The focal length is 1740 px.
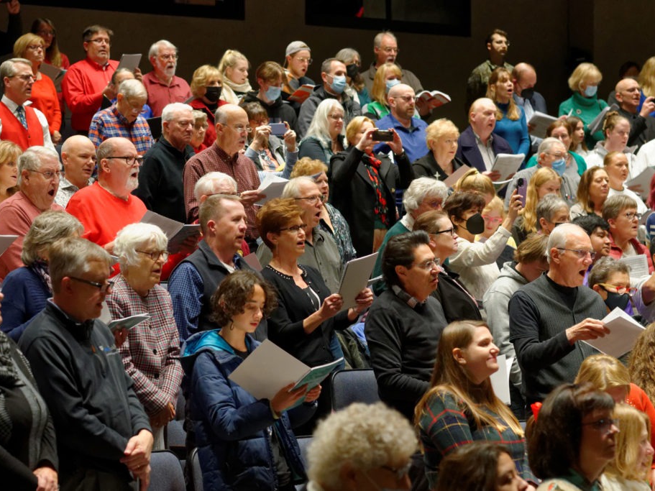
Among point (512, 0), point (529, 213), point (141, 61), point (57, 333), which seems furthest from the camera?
point (512, 0)

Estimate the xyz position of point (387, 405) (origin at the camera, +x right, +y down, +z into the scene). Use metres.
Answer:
(0.22, 0.58, 6.30)

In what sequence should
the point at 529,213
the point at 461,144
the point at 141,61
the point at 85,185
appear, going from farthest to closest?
the point at 141,61 → the point at 461,144 → the point at 529,213 → the point at 85,185

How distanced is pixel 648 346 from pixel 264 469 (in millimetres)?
2050

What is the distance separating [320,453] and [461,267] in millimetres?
5193

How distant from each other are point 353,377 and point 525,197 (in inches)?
185

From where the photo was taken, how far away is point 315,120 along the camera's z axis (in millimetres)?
11159

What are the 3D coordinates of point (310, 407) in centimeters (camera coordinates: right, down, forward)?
(-6, 57, 613)

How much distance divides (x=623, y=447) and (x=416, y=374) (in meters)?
0.94

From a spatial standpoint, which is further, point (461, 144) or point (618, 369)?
point (461, 144)

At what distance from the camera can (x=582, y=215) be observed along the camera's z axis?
10592 mm

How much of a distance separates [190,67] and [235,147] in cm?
724

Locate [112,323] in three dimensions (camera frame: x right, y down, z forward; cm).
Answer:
(-71, 26, 573)

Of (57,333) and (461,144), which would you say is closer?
(57,333)

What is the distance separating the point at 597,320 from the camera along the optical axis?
6.54 meters

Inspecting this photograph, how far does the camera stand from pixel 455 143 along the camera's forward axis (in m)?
11.1

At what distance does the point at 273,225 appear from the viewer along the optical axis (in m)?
7.35

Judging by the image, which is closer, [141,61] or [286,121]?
[286,121]

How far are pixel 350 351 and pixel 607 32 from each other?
1250 centimetres

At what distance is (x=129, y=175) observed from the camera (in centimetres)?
826

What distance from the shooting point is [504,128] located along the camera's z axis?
45.1ft

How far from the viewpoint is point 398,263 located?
664 centimetres

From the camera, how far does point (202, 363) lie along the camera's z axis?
5737 mm
